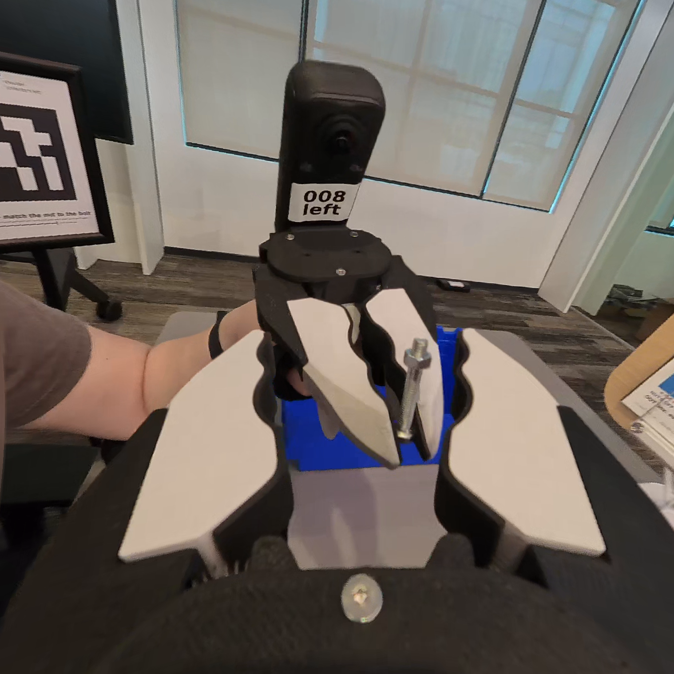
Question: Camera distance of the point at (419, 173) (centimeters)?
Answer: 282.6 centimeters

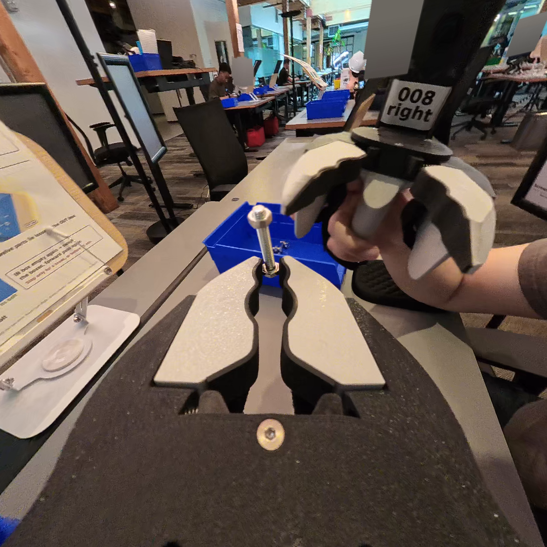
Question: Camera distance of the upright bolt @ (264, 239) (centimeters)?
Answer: 11.1 centimeters

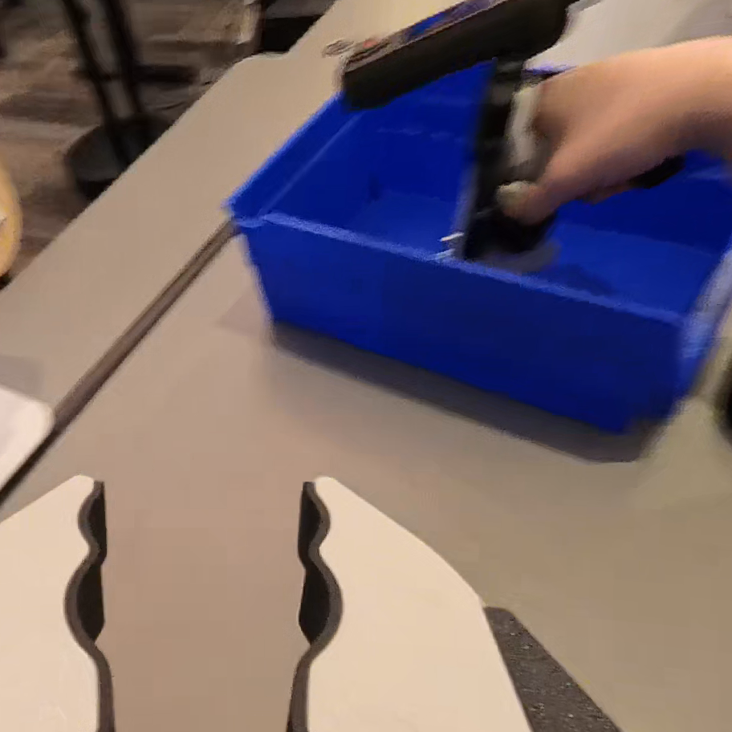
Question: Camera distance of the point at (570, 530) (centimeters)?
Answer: 39.4 centimeters

